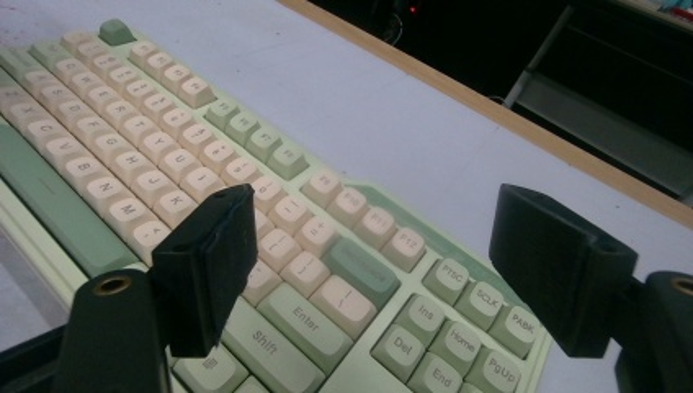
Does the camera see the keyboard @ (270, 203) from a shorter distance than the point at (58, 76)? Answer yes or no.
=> yes
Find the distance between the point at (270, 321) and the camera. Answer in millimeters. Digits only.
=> 151
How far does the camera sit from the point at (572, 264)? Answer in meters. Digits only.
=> 0.072
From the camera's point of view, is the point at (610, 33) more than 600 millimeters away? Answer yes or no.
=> yes
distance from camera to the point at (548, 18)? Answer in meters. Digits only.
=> 1.344
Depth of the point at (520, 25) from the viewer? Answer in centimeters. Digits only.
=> 143.1
